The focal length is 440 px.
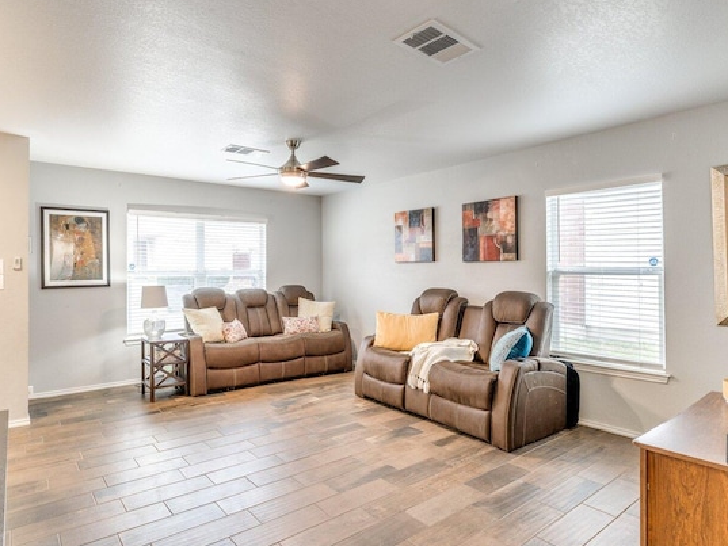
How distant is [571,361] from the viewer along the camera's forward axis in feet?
13.4

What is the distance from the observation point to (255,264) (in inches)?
252

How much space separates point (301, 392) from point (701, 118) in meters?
4.30

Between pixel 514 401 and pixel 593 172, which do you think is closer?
pixel 514 401

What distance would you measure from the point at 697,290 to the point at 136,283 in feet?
18.5

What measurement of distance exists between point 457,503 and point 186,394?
3304 millimetres

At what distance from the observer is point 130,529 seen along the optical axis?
2221 mm

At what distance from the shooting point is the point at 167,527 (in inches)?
88.4

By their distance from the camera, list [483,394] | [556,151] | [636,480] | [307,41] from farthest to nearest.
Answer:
1. [556,151]
2. [483,394]
3. [636,480]
4. [307,41]

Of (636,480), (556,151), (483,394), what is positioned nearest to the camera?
(636,480)

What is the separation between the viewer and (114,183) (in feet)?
16.7

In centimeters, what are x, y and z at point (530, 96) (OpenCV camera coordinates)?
(115, -122, 310)

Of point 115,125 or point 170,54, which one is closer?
point 170,54

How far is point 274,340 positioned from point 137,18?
3856 millimetres

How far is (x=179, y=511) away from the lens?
2.40m

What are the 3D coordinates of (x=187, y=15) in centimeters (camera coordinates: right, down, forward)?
(-84, -122, 202)

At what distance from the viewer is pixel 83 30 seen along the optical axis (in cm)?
212

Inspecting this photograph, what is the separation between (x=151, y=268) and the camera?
5399mm

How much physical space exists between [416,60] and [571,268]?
255 cm

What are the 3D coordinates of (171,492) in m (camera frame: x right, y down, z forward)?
(-1.19, 1.35, 2.61)

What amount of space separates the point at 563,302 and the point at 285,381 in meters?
3.24

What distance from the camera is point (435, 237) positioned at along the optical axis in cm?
527

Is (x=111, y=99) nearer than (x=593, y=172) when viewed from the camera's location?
Yes
